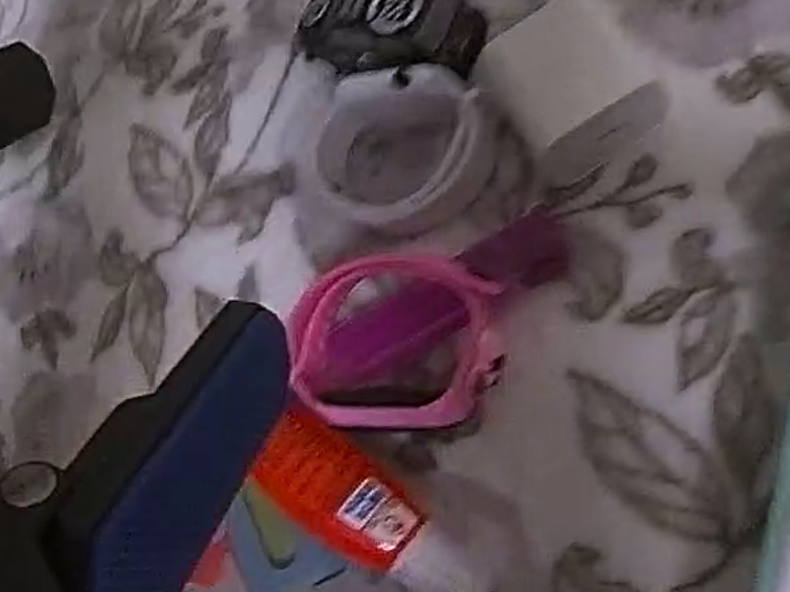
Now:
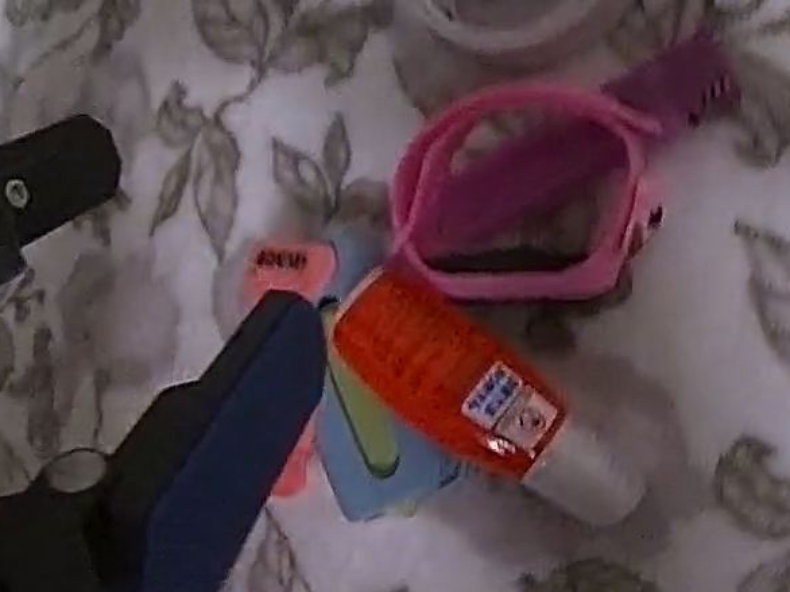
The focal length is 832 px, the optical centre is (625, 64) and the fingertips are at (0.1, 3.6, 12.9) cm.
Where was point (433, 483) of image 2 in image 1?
[323, 575]
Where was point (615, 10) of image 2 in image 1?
[470, 189]
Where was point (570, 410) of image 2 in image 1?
[430, 519]
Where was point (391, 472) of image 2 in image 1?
[288, 565]
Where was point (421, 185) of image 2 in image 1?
[310, 332]
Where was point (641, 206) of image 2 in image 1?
[483, 356]
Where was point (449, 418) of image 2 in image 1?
[329, 521]
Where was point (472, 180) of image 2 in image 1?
[354, 328]
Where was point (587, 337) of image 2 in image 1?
[446, 460]
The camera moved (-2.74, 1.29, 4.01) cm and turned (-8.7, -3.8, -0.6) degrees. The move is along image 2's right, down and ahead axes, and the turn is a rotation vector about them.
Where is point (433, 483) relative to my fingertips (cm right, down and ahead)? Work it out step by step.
Match in image 1: (323, 575)
Lens distortion: too large to triangulate
Depth by eye ≈ 16.7 cm
Right of the camera ≈ -4.3 cm
Down from the camera ≈ 9.4 cm
From the fingertips = (right, down, depth) − fingertips = (-4.3, 9.4, 16.7) − (0.1, 3.6, 12.9) = (-4.4, 5.8, 3.8) cm
Is that point where the fingertips would close? no
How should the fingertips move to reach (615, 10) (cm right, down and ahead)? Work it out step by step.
Match in image 1: (470, 189)
Lens distortion: small
Without the rotation = (470, 189) rotated by (8.7, 3.8, 0.6) degrees = (527, 60)
Disparity in x = 527 − 615 = -88 px
Pixels from centre = 527 − 625 = -98 px
Depth = (focal length × move right − pixels from centre × move ahead) ÷ disparity = (832 × (-2.74) − (-98) × 4.01) ÷ (-88) = (-2279.68 − (-392.98)) ÷ (-88) = -1886.7 ÷ (-88) = 21.4 cm
Right of the camera = (x − centre x) × depth ÷ focal length = (615 − 625) × 21.4 ÷ 832 = -0.3 cm
Down from the camera = (y − centre y) × depth ÷ focal length = (10 − 64) × 21.4 ÷ 832 = -1.4 cm
From the fingertips = (right, down, depth) − fingertips = (-0.3, -1.4, 21.4) − (0.1, 3.6, 12.9) = (-0.4, -5.0, 8.5) cm
Is that point where the fingertips would close? no
